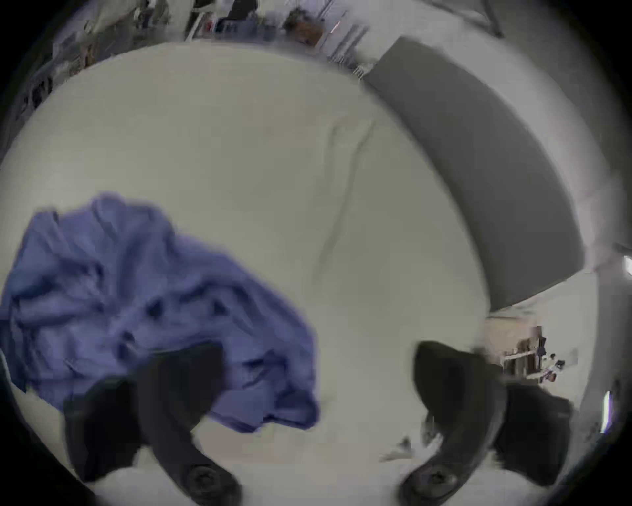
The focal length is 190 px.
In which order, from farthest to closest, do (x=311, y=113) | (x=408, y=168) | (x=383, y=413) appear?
(x=408, y=168)
(x=311, y=113)
(x=383, y=413)

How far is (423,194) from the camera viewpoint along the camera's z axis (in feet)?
1.677

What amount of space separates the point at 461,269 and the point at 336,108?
0.637 m

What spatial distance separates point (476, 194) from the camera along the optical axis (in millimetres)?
540

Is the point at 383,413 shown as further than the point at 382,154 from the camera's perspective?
No

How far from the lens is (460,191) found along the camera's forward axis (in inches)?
23.48

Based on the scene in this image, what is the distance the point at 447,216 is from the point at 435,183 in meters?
0.169

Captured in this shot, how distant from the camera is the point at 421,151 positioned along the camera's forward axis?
0.710m

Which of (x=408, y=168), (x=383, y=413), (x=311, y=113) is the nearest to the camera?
(x=383, y=413)

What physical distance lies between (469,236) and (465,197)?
0.522ft

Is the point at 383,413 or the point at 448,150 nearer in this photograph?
the point at 383,413

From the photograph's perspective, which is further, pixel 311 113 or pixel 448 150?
pixel 448 150

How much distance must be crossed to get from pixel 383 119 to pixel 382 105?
1.031ft

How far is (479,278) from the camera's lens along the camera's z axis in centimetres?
56.0

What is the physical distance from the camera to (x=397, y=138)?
2.042 feet

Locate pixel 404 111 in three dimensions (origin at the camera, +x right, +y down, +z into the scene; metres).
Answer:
(0.454, -0.735, 0.721)

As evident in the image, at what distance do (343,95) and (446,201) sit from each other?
0.585 metres

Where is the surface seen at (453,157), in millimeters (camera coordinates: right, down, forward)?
(580, -407, 585)

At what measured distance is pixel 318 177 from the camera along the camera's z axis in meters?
0.308

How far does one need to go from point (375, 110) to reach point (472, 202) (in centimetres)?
57.5

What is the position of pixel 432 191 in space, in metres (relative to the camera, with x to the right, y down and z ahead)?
(0.419, -0.224, 0.571)

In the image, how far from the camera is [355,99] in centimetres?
60.1

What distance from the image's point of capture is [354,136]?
0.430m
